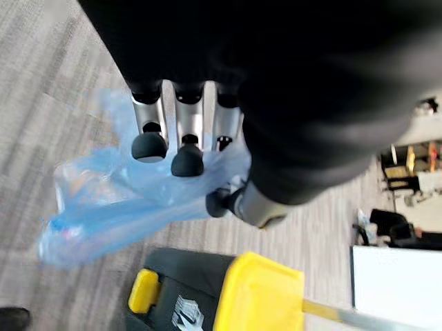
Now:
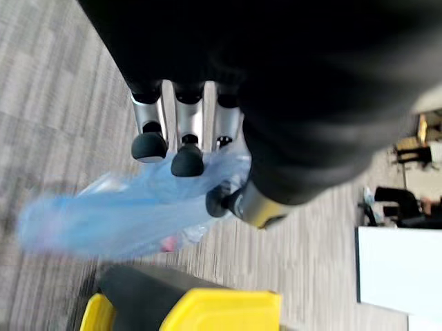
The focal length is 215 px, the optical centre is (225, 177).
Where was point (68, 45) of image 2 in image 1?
hidden
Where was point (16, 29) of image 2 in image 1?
hidden
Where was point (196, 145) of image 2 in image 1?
on the gripper
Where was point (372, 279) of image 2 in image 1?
[365, 297]
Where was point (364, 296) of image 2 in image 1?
[358, 314]
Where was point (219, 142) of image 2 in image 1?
on the gripper
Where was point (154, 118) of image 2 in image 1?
on the gripper
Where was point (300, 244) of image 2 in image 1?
[304, 254]
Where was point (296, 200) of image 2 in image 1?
on the gripper
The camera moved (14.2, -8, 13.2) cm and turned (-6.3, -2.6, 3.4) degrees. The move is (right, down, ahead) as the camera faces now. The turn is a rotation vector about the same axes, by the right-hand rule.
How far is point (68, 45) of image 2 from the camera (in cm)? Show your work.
Same point in image 1: hidden, so can't triangulate
Depth by eye ≈ 53.2 cm
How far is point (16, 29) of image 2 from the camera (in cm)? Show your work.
Same point in image 1: hidden, so can't triangulate
Depth by eye ≈ 46.7 cm
